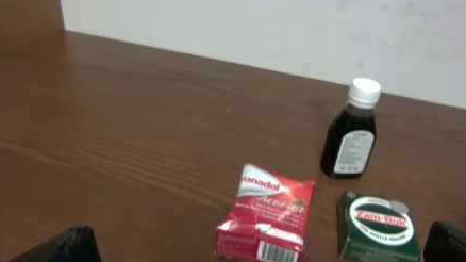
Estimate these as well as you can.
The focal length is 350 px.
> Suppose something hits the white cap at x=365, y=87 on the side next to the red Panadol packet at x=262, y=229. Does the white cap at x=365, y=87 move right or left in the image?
Right.
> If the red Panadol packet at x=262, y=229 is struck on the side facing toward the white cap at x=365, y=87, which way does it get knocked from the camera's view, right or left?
Left.
